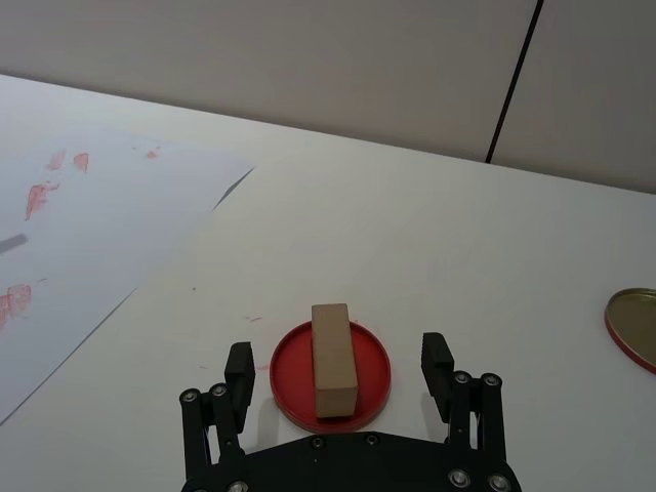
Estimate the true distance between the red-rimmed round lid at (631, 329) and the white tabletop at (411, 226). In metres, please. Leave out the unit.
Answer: 0.153
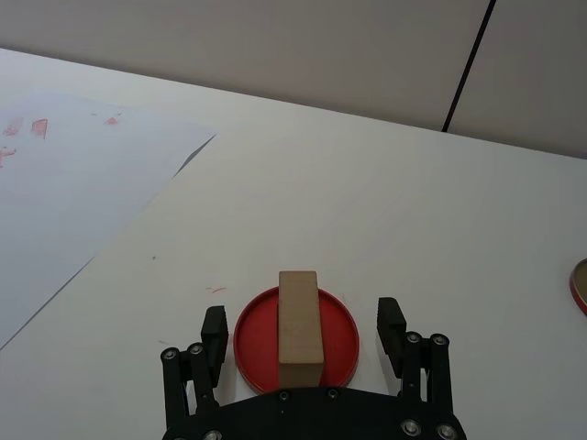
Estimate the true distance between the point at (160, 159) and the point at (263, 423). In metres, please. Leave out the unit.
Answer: 0.246
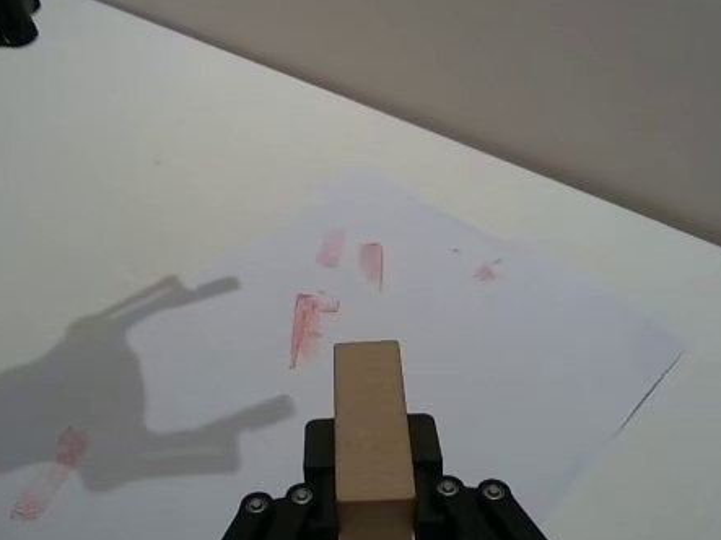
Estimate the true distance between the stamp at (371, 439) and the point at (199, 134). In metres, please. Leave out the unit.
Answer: 0.336
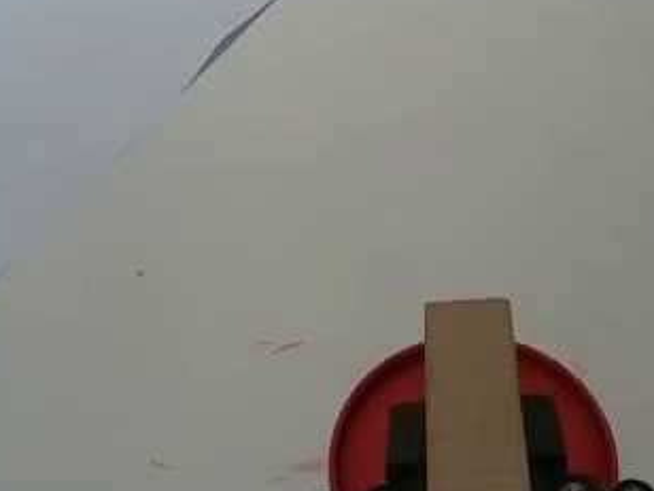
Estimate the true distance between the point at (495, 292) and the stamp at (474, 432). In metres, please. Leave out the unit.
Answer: 0.078
